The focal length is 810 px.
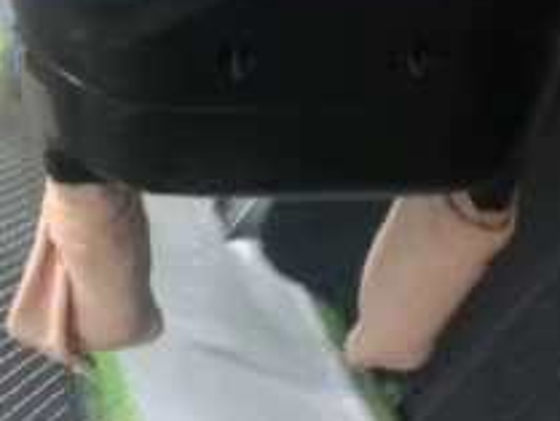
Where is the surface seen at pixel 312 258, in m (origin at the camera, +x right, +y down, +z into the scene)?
(0.044, 0.066, 1.122)

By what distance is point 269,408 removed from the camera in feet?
2.917

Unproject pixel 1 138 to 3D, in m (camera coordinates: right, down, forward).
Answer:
(-0.342, -0.089, 0.985)

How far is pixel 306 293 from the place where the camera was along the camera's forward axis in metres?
1.152

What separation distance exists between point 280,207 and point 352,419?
12.94 inches

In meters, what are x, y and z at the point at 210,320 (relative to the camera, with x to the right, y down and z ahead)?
(-0.082, 0.130, 0.955)

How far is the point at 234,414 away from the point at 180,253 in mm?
261

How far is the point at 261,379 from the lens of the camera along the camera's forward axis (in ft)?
3.027

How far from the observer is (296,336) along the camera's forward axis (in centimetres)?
104.5

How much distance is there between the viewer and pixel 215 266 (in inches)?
41.82

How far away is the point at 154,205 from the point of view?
43.07 inches

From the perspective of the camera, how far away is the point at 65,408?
70.4cm

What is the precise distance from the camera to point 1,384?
68.0 cm

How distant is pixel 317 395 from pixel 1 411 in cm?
41.9

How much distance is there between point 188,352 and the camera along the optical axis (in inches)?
34.64
